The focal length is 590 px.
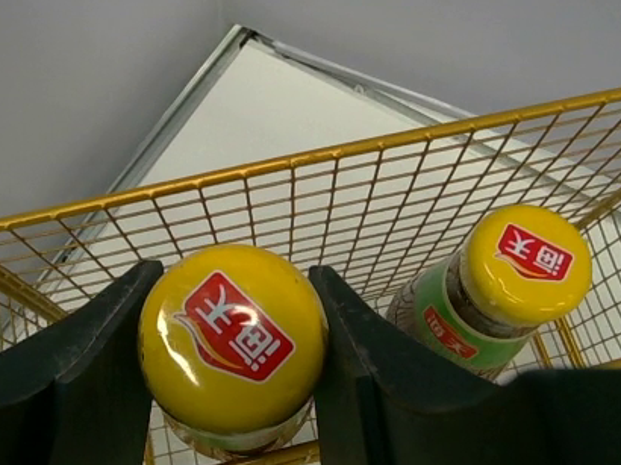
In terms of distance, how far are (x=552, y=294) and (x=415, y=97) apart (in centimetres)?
32.7

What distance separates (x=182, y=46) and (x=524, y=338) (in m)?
0.352

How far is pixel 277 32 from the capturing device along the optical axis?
0.480 metres

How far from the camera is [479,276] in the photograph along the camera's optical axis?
16.8cm

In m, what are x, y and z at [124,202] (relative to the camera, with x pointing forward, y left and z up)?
(0.166, 0.053, 0.009)

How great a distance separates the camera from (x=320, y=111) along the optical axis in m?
0.449

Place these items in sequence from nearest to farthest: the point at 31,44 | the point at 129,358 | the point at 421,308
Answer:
the point at 129,358 < the point at 421,308 < the point at 31,44

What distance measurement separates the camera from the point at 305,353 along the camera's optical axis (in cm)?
8.9

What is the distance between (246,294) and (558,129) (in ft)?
1.271

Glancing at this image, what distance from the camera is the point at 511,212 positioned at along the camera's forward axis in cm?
17.4

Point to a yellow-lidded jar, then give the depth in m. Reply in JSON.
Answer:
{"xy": [230, 344], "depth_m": 0.098}

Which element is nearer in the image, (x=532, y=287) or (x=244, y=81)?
(x=532, y=287)

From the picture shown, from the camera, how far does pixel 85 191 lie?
0.431 meters

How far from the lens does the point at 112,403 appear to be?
70 millimetres

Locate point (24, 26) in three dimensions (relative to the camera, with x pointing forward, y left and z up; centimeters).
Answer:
(29.9, 15.2, 11.0)

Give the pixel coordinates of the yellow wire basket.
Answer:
(356, 152)

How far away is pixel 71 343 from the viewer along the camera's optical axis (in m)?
0.088

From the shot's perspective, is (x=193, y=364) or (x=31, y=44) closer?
(x=193, y=364)

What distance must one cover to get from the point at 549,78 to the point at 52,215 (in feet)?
1.147
